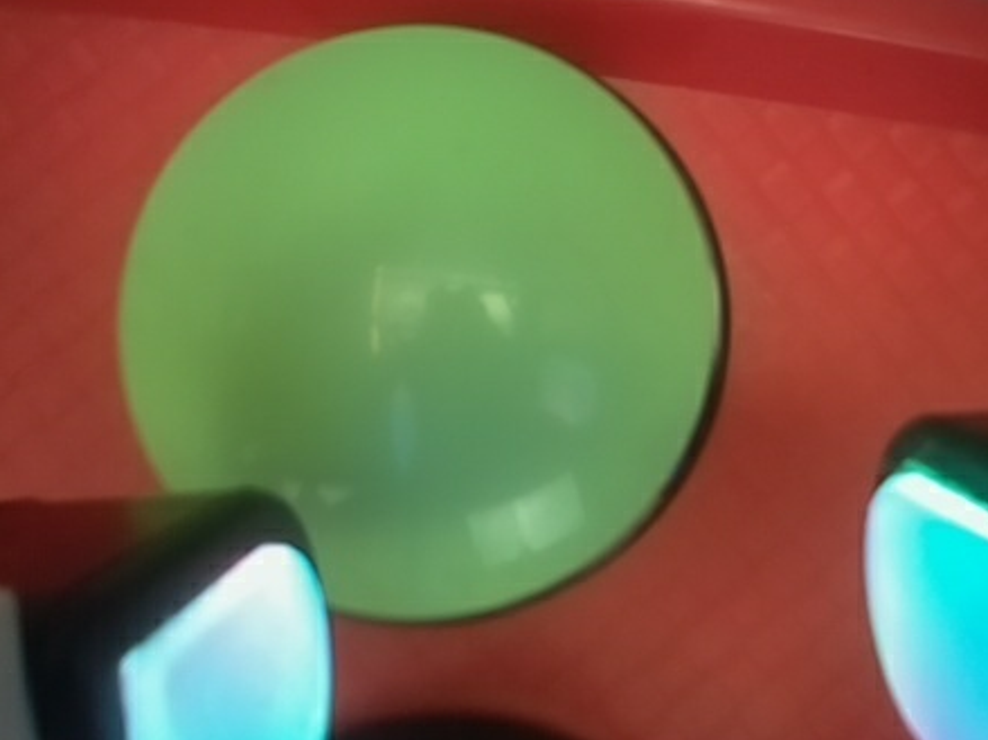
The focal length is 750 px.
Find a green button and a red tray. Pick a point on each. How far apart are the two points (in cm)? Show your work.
Green button: at (424, 313), depth: about 8.4 cm
Red tray: at (959, 185), depth: about 12.9 cm
Gap in the image plane: about 8.5 cm
Depth gap = 12.9 - 8.4 = 4.5 cm
Straight-line distance = sqrt(gap in the image plane^2 + depth gap^2) = sqrt(8.5^2 + 4.5^2) = 9.6 cm
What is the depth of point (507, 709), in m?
0.114
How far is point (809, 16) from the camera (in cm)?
11.2
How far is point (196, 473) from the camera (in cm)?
8.0
